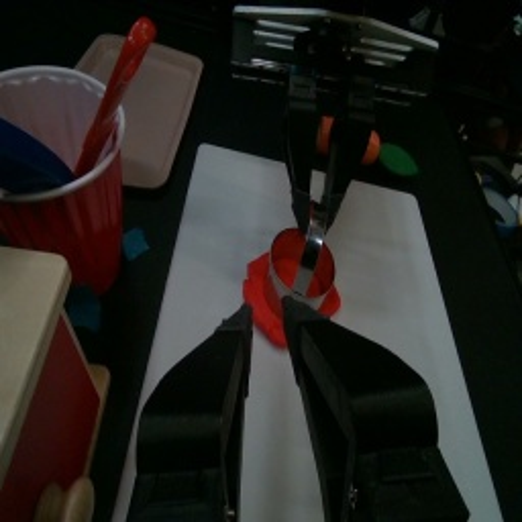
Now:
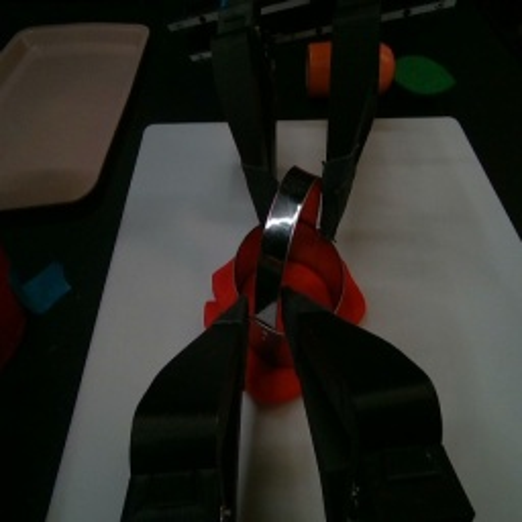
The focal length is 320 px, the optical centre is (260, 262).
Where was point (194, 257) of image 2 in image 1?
[234, 246]
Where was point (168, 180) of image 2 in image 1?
[217, 189]
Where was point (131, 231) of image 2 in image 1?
[191, 218]
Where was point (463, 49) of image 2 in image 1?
[429, 148]
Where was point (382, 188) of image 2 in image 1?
[359, 231]
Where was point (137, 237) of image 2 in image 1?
[195, 223]
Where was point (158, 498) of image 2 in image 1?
on the gripper
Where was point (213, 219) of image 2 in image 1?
[247, 224]
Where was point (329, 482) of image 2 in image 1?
on the gripper
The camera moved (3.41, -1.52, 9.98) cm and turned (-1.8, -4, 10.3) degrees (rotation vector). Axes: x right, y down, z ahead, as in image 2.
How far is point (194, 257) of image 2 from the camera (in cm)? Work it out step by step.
Match in image 1: (234, 246)
Lens distortion: small
Corrected for the turn = (234, 246) rotated by (1.8, 4, -10.3) degrees = (253, 239)
Parallax in x = 253 − 194 = 59 px
Pixels from centre = 253 − 260 = -7 px
Depth = (focal length × move right − pixels from centre × move ahead) ÷ parallax = (320 × 3.41 − (-7) × 9.98) ÷ 59 = (1091.2 − (-69.86)) ÷ 59 = 1161.06 ÷ 59 = 19.7 cm
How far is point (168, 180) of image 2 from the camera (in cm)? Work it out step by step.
Match in image 1: (217, 189)
Lens distortion: small, but non-square pixels can throw off triangulation
Depth by eye ≈ 22.5 cm
